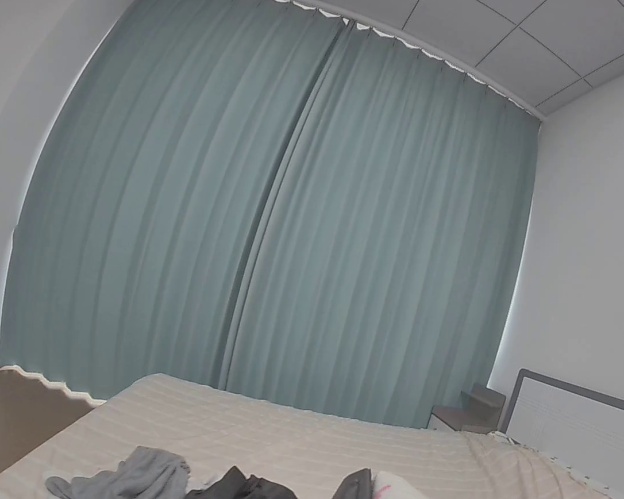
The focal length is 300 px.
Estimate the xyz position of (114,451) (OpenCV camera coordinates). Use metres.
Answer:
(-0.553, 0.484, 0.610)

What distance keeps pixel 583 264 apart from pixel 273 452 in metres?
1.799

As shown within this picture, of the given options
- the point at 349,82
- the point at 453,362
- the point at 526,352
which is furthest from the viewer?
the point at 349,82

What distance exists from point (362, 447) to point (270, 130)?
5.643ft

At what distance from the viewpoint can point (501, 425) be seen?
53.27 inches

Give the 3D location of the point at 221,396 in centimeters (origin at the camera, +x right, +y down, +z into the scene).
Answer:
(-42.1, 62.2, 119.9)

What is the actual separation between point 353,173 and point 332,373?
1.191m

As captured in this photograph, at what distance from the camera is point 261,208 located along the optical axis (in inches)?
67.49

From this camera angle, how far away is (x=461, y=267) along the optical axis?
1771 millimetres

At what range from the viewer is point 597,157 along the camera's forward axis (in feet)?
4.359

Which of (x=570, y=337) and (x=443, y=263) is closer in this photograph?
(x=570, y=337)

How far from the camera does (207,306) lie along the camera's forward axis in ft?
5.316

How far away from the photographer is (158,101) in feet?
5.775

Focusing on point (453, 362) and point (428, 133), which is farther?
point (428, 133)

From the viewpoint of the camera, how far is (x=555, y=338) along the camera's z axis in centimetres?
124.8

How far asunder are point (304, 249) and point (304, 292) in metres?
0.241

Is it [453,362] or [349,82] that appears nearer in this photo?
[453,362]

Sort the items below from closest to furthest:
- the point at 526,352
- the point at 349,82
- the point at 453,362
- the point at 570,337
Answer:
the point at 570,337
the point at 526,352
the point at 453,362
the point at 349,82

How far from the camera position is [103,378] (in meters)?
1.541

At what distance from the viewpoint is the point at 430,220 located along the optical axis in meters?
1.795

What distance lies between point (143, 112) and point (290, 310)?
151.6 cm

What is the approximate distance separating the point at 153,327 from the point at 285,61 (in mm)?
1786

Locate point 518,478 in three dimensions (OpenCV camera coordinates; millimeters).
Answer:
(746, 824, 704)
